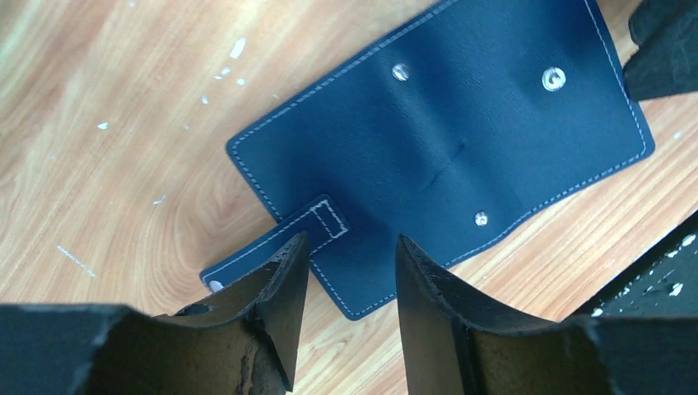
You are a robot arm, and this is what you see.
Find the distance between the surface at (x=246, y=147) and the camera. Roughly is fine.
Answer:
0.15 m.
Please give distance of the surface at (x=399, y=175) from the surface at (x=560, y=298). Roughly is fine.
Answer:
0.11 m.
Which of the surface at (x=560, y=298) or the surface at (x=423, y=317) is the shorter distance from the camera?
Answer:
The surface at (x=423, y=317).
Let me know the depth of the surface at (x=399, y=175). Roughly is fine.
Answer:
0.16 m.
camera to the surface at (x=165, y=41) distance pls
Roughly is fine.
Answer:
0.15 m.
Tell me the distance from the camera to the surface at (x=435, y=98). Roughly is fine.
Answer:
0.15 m.
